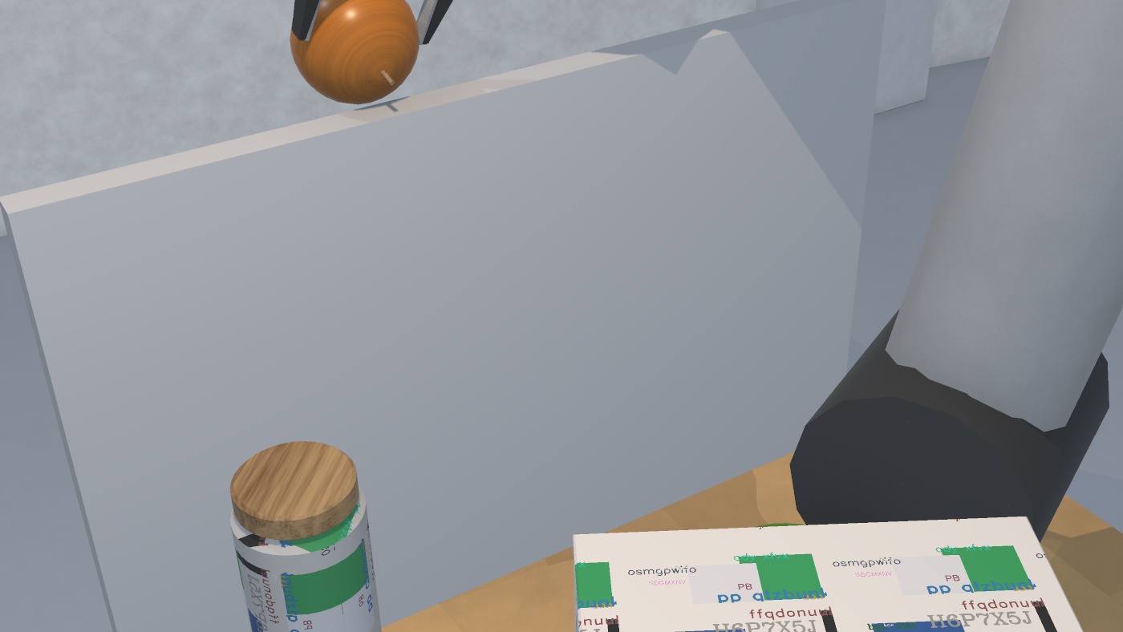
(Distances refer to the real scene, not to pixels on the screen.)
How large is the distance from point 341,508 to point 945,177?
2.76m

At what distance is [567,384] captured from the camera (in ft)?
2.86

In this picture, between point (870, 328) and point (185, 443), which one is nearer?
point (185, 443)

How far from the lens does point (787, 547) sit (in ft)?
1.54

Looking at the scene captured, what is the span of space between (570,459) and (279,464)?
0.29 metres

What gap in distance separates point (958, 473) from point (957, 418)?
0.03 metres

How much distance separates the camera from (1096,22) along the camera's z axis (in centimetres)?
47.6

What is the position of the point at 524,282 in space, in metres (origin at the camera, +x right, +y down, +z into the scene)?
(-0.022, -0.020, 0.816)

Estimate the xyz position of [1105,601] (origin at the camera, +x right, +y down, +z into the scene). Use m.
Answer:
(0.301, 0.158, 0.765)

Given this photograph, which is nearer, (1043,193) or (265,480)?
(1043,193)

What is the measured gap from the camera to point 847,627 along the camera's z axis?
438 millimetres

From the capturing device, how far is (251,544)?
628 mm

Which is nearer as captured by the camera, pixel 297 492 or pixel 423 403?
pixel 297 492

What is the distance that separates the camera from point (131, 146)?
3035 millimetres

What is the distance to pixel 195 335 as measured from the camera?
715 millimetres

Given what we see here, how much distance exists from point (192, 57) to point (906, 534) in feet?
9.01

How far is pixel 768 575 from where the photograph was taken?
45.9 cm
